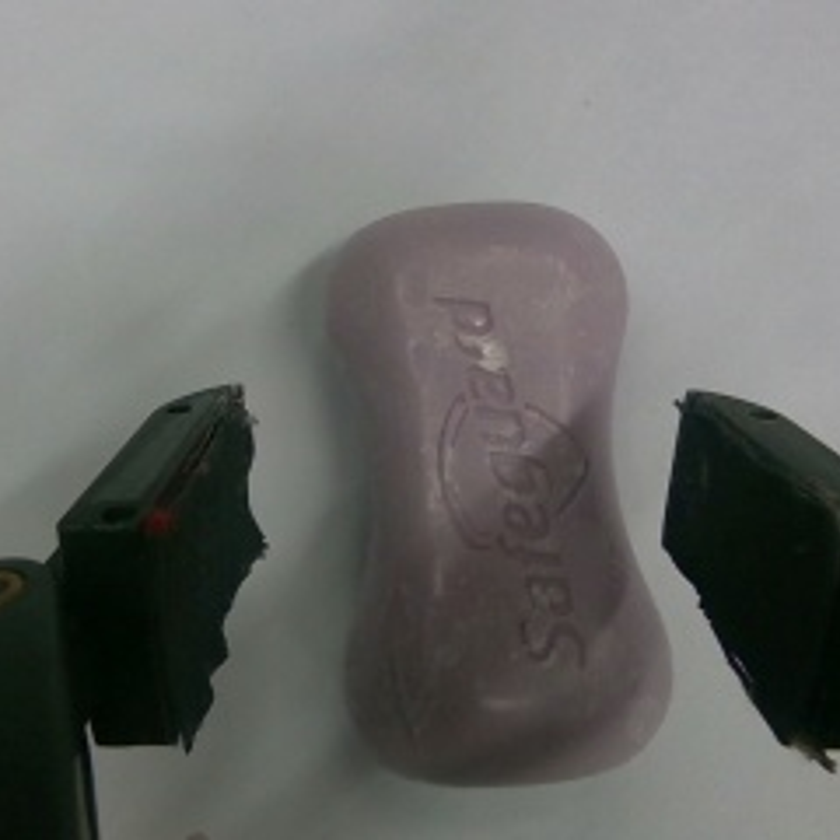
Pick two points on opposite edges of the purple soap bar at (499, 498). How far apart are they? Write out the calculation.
Real span: about 9.0 cm
Opposite edges: (485, 204), (514, 781)
Span in the image = sqrt((514 - 485)^2 + (781 - 204)^2) = 578 px
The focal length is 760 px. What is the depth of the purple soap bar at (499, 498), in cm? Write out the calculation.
Depth = focal length * real span / span in the image = 760 * 9.0 / 578 = 11.8 cm
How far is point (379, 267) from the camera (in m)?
0.122
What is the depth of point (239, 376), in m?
0.148
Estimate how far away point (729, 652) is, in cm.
8.8
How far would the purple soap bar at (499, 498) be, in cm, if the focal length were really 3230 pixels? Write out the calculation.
Depth = focal length * real span / span in the image = 3230 * 9.0 / 578 = 50.3 cm
